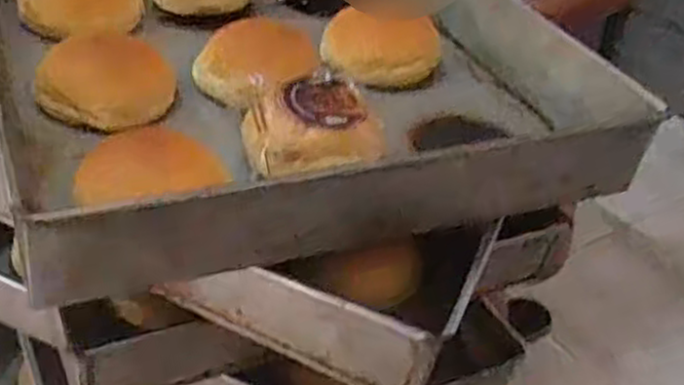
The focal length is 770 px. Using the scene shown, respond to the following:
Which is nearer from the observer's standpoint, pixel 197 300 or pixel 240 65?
pixel 197 300

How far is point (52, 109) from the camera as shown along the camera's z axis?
0.499m

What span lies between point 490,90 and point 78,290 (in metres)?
0.380

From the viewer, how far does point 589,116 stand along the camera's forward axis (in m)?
0.560

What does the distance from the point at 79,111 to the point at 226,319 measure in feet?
0.552

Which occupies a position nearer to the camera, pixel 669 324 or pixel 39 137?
pixel 39 137

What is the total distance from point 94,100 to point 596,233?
1273 millimetres

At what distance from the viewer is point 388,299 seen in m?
0.499

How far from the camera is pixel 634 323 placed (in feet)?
5.070

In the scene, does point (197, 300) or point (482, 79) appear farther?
point (482, 79)

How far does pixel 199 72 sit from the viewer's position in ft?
1.851

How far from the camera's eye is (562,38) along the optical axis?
57.2cm

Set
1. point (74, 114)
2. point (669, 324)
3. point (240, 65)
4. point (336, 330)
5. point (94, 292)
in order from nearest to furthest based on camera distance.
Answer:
point (94, 292), point (336, 330), point (74, 114), point (240, 65), point (669, 324)

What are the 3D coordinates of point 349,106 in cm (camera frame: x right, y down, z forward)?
(0.4, -5.5, 49.4)

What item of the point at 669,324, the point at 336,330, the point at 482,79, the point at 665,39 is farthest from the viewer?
the point at 665,39

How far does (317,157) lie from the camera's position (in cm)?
47.1

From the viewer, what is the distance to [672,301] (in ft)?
4.912

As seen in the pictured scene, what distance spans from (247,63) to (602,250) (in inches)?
46.70

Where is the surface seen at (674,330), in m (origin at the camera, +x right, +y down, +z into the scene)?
(0.606, 0.253, 1.501)

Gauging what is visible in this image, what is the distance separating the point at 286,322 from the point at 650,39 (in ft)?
5.618

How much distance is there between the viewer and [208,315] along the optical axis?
487mm

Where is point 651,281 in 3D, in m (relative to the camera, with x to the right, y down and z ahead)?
(0.573, 0.164, 1.520)

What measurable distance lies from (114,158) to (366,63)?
9.93 inches
